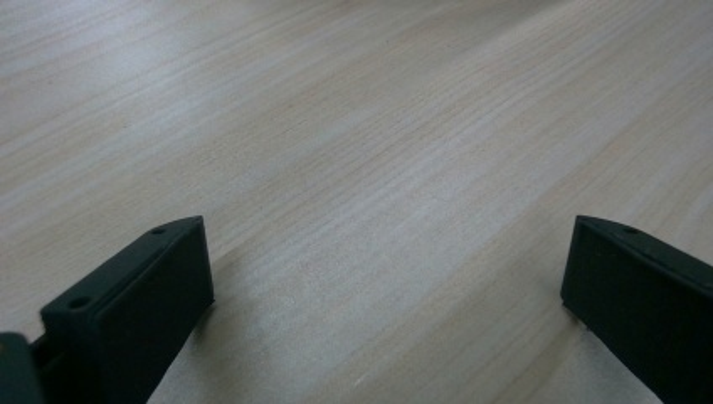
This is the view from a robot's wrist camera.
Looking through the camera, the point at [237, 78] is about 134 mm away.
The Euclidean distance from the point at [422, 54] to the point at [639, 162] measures 83 mm.
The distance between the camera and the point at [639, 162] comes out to 119 mm.
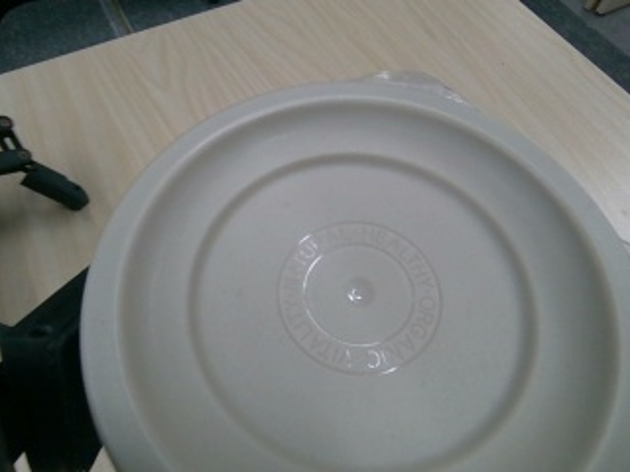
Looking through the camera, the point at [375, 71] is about 376 mm away.
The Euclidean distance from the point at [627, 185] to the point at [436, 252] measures 340 mm.
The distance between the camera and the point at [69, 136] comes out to 331 mm.
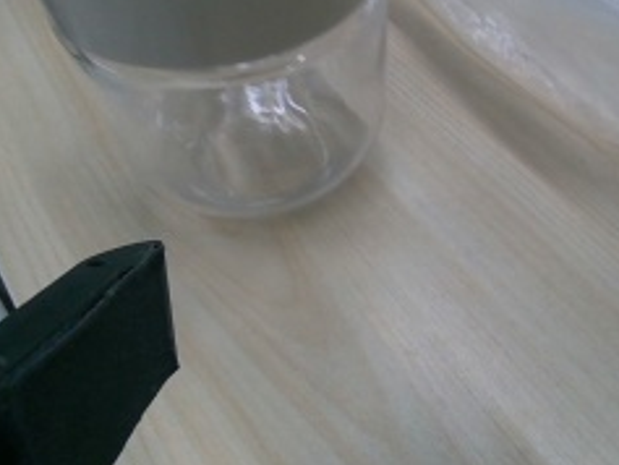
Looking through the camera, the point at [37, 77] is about 227 mm away.
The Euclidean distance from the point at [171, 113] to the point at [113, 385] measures 149 mm.
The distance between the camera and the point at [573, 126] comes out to 191 mm.
